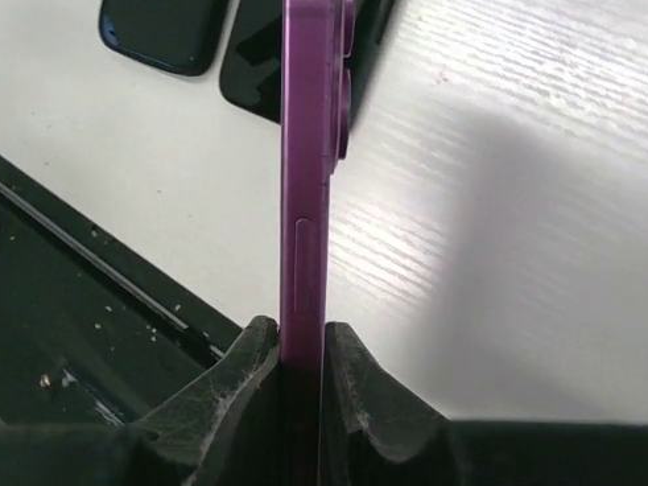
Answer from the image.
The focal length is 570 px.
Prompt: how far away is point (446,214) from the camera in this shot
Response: 0.217 meters

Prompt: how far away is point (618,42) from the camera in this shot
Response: 0.186 meters

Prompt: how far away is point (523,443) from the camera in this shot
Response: 0.033 meters

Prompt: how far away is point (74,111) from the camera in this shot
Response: 0.325 meters

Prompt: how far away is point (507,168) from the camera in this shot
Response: 0.205 meters

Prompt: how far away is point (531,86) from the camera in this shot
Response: 0.200 meters

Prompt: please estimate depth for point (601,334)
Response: 0.192 meters

